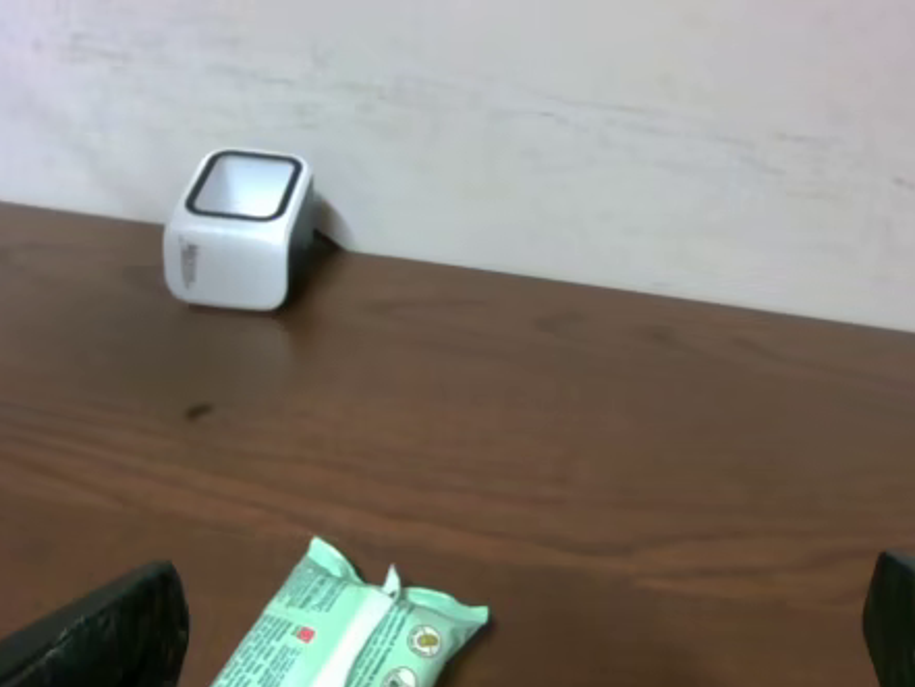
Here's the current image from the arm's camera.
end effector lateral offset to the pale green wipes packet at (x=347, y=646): 0.059 metres to the left
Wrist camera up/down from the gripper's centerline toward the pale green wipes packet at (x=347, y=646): down
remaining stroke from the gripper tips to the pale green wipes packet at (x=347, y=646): 0.102 metres
